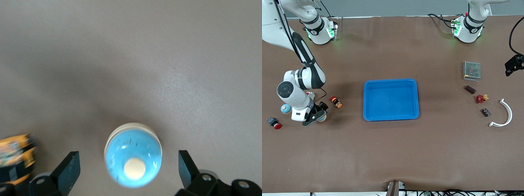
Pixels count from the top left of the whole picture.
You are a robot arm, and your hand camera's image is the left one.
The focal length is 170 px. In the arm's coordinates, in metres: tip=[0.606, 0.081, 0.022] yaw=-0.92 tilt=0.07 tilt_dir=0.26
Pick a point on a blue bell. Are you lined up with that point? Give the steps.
Blue bell: pixel (132, 155)
Where the gripper would land: (129, 153)
Gap right in the picture ≈ 0.003 m
Gap up in the picture ≈ 0.001 m
Picture right, in the arm's axes = (cos(yaw), sin(yaw)) = (cos(-0.92), sin(-0.92)) = (0.606, -0.796)
Picture up, in the arm's axes = (-sin(yaw), cos(yaw)) = (0.796, 0.606)
Move = gap right × picture right + gap up × picture up = 0.003 × (0.606, -0.796) + 0.001 × (0.796, 0.606) = (0.003, -0.002) m
New position = tip + move = (0.606, 0.081) + (0.003, -0.002) = (0.609, 0.079) m
Length of the move = √(0.003² + (-0.002)²) = 0.004 m
Lined up (within 0.02 m)? 0.004 < 0.02, so yes
